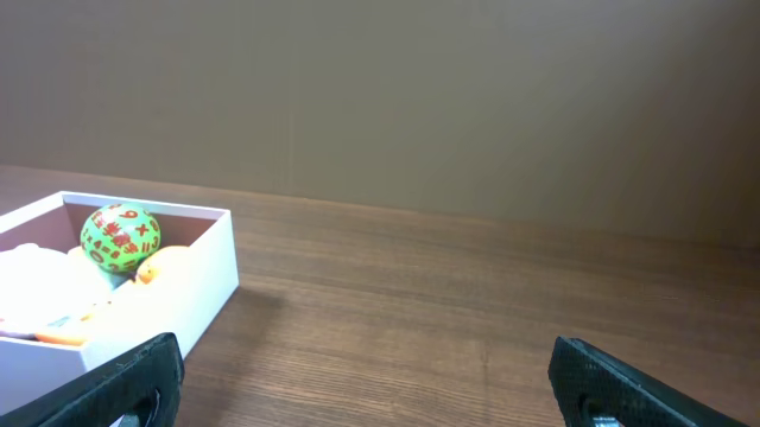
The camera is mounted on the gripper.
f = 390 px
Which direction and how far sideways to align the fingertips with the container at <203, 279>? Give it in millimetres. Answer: Left by 156 mm.
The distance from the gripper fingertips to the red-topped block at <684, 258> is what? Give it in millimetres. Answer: Not in view.
